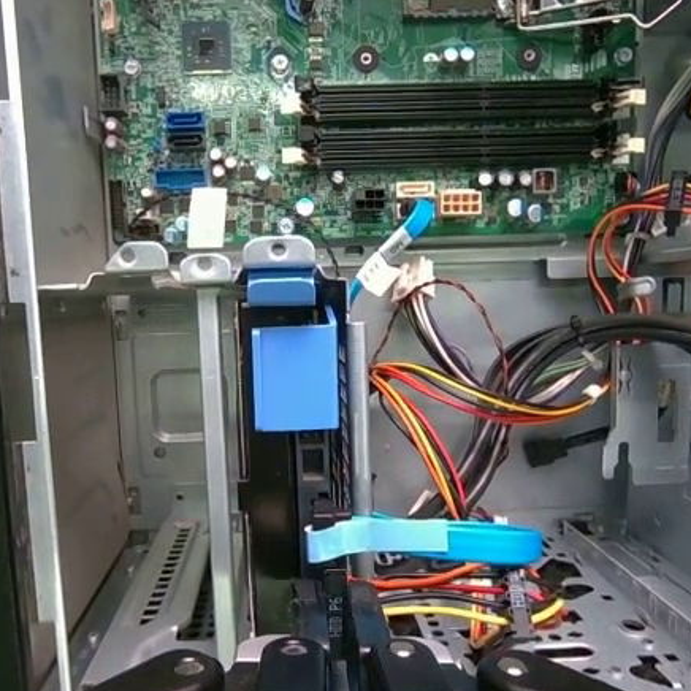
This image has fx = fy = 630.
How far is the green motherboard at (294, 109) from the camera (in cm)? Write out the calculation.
Physical size ≈ 21.8 cm
Endpoints: (102, 109), (593, 109)
Size in the image = 593 - 102 = 491 px
Distance from the camera = focal length × physical size / size in the image = 630 × 21.8 / 491 = 28.0 cm
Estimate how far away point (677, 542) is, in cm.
27.2
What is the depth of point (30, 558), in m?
0.14
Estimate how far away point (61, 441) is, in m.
0.21
